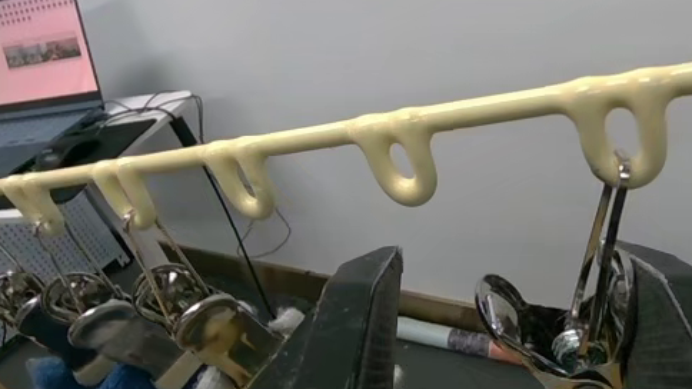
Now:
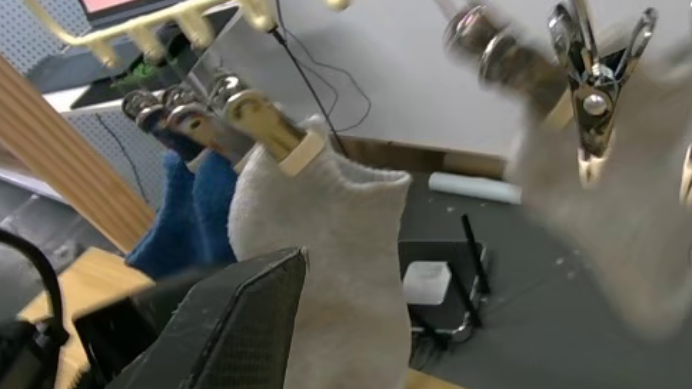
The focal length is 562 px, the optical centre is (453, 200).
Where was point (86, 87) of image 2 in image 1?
out of view
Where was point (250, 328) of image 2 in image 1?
on the gripper
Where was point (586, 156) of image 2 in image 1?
moved
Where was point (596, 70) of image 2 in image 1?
moved
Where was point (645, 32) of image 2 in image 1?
moved
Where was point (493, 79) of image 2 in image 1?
moved
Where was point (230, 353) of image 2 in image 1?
on the gripper
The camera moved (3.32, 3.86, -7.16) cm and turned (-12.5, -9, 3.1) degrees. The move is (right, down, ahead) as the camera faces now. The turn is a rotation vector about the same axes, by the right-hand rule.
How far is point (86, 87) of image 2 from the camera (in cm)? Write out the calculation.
Same point in image 1: out of view, so can't triangulate
Depth ≈ 106.6 cm
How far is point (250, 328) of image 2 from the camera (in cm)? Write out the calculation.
Same point in image 1: it moves with the camera, so can't triangulate
Depth ≈ 7.8 cm
